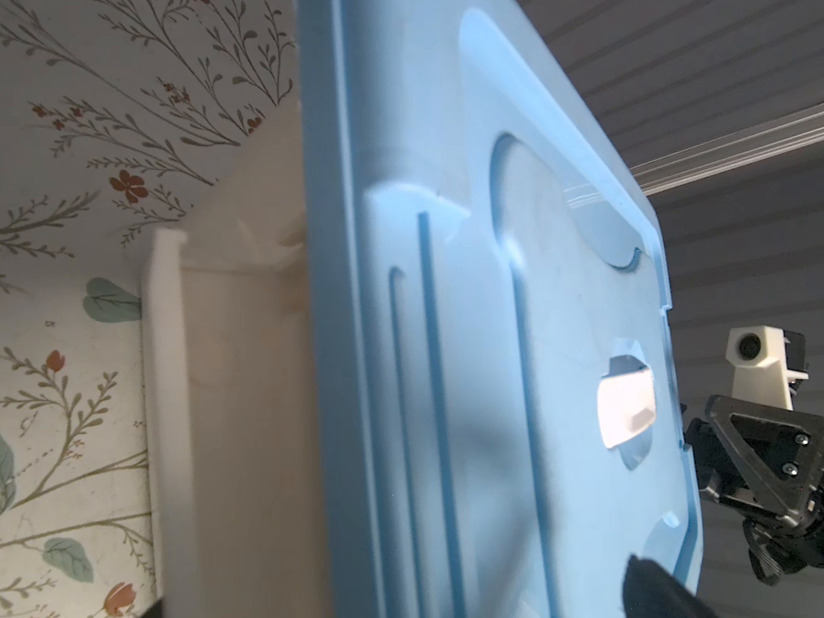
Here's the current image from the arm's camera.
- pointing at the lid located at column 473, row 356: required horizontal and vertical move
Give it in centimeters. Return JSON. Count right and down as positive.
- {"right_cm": 1.1, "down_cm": -4.6}
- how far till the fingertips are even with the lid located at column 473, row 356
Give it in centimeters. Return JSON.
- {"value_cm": 1.5}
